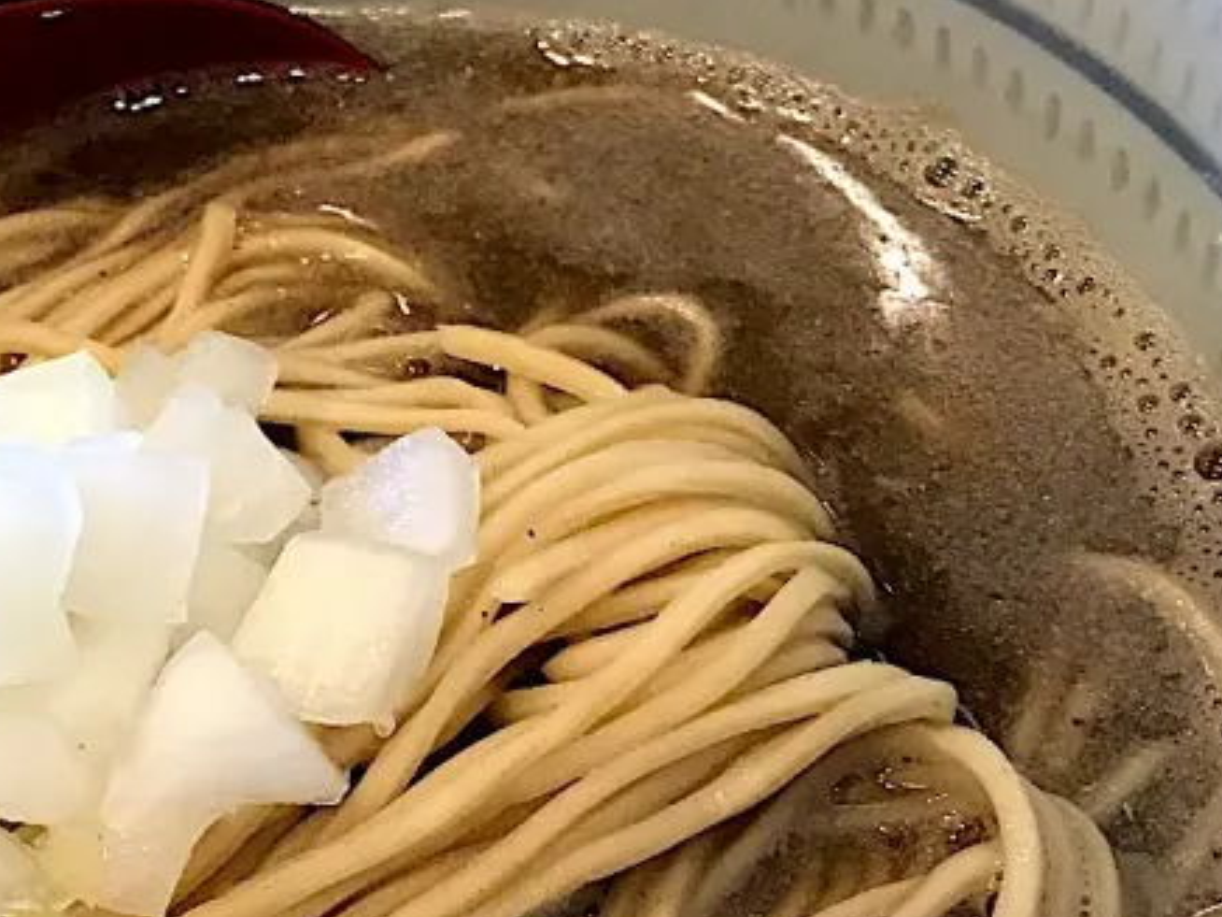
The point at (169, 741) is at a depth of 26 cm.
The range from the camera to the chopped onion located at (203, 769) is 26 cm.
The distance between the camera and the point at (290, 236) comes out to 31 cm.
In camera coordinates, the point at (517, 130) has a depth of 31 cm.
The distance between the camera and the point at (671, 147) comes out to 30 cm.
The point at (517, 130) lies at a distance from the point at (169, 741) of about 7 cm.
